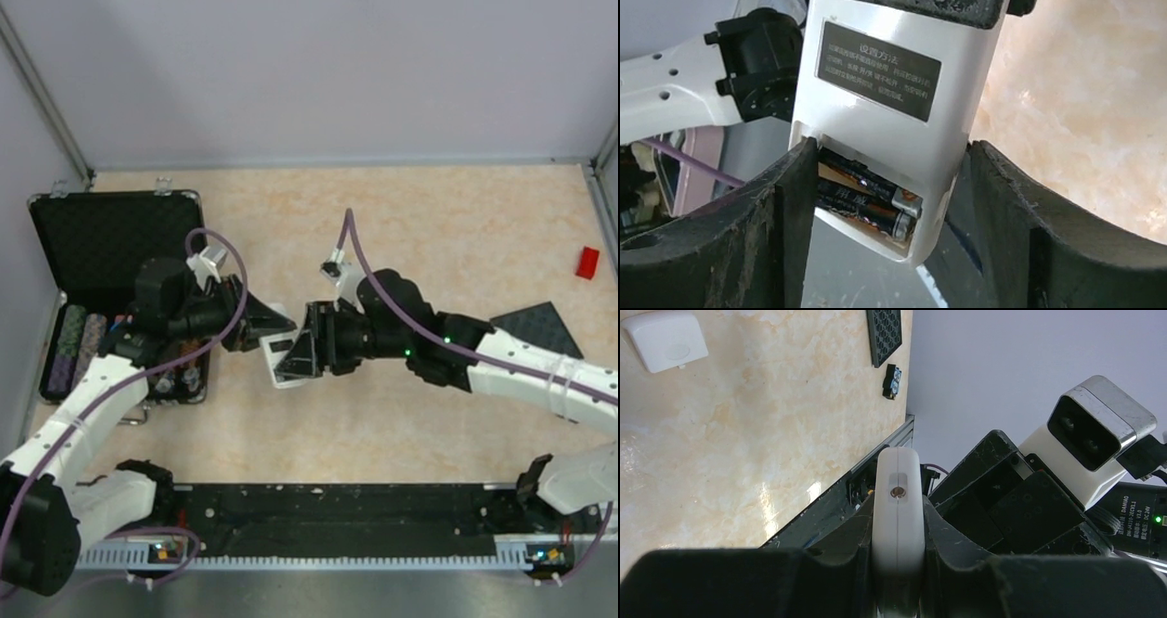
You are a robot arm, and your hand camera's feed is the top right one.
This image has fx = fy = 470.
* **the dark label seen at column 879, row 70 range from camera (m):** 0.123
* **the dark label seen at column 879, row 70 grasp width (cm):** 1.6
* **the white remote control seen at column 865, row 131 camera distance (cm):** 13.1
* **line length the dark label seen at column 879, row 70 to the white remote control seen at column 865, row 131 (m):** 0.019
